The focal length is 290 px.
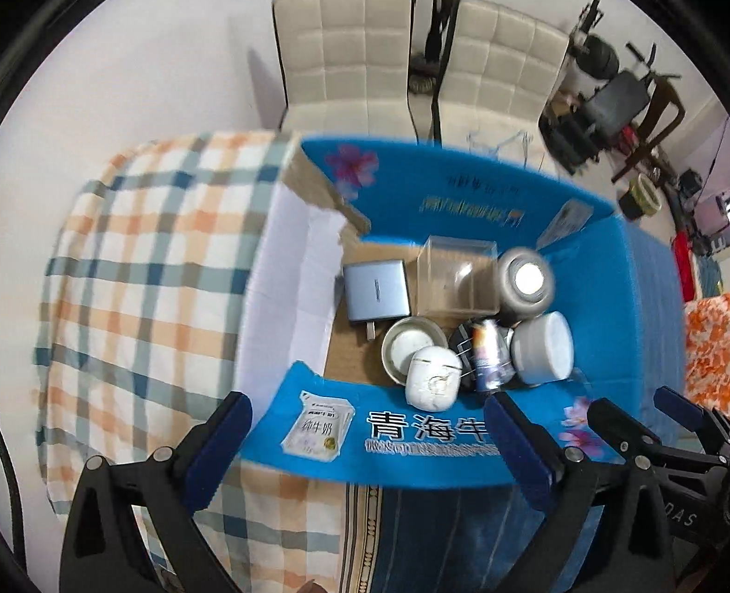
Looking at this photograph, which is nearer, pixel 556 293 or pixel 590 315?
pixel 590 315

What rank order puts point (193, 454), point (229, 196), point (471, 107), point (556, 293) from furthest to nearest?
point (471, 107), point (229, 196), point (556, 293), point (193, 454)

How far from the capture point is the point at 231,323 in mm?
280

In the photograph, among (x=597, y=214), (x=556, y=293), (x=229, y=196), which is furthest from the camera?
(x=229, y=196)

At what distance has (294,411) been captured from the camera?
210 mm

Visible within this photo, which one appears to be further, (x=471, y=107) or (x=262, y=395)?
(x=471, y=107)

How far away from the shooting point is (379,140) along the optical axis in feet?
0.688

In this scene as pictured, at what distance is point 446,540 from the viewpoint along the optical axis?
0.721ft

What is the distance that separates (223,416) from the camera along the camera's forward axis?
89 millimetres

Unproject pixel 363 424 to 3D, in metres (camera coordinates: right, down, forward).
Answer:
(-0.001, 0.099, 0.206)

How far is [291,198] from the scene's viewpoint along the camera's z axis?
0.703ft

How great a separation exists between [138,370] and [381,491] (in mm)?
320

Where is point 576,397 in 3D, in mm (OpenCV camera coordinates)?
(215, 99, 217)

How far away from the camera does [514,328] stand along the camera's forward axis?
0.251 m

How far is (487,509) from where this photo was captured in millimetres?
229

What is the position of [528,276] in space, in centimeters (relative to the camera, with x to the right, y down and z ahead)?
(15.1, -2.0, 23.4)

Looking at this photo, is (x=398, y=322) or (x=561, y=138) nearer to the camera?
(x=398, y=322)

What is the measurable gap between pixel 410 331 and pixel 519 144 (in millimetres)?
843

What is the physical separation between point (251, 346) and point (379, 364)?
129 millimetres

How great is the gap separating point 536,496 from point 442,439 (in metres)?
0.142

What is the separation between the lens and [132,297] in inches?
11.25

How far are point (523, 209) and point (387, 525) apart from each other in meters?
0.352

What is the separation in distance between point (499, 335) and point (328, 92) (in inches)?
34.99
